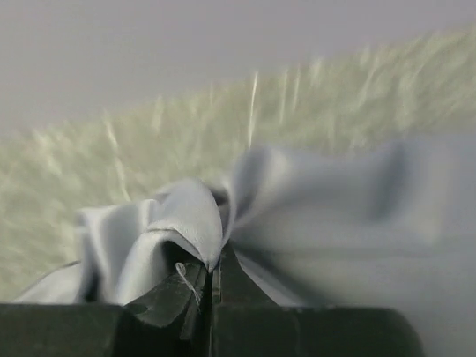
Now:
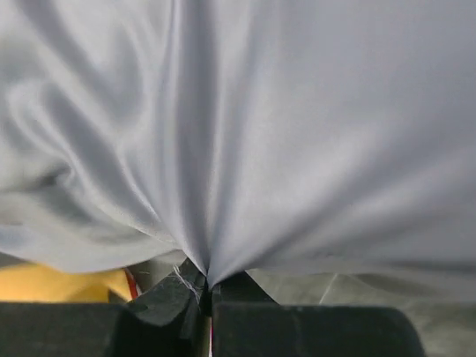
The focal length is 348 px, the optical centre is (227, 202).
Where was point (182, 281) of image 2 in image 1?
on the gripper
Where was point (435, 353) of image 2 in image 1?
out of view
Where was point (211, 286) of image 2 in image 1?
on the gripper
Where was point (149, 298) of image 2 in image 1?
on the gripper
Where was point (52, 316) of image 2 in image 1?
on the gripper
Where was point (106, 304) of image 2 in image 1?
on the gripper
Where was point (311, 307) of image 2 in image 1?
on the gripper
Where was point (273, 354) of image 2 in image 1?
on the gripper
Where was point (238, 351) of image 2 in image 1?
on the gripper
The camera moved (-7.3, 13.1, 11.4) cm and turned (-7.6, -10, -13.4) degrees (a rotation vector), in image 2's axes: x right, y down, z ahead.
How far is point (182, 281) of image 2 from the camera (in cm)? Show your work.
In image 1: it moves with the camera, so can't triangulate
Depth by eye ≈ 9.4 cm
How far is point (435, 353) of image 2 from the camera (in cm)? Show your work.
In image 1: out of view, so can't triangulate
Depth by eye ≈ 27.2 cm
